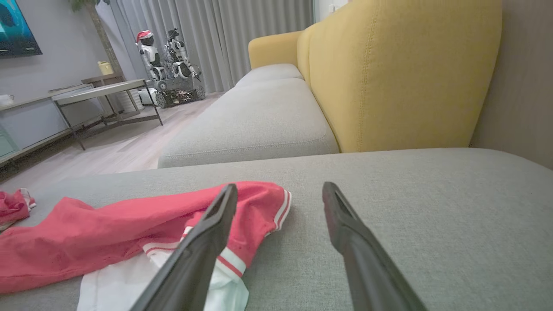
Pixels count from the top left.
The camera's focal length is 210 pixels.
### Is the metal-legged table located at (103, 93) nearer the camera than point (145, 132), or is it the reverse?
the metal-legged table located at (103, 93)

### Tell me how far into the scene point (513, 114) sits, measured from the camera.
419 millimeters

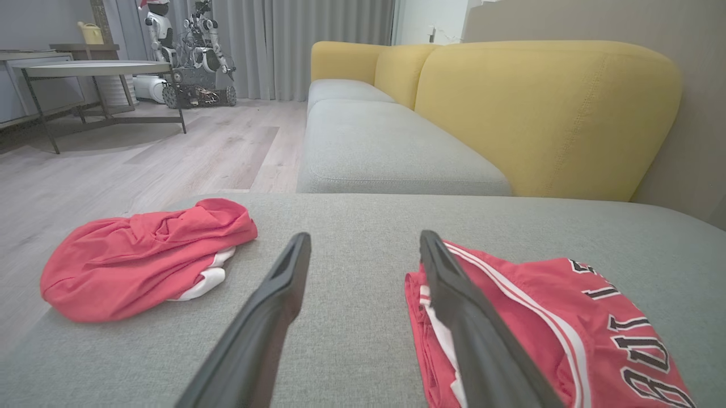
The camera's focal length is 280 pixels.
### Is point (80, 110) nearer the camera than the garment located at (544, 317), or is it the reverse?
the garment located at (544, 317)

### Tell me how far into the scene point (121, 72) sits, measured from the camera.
1503 millimeters

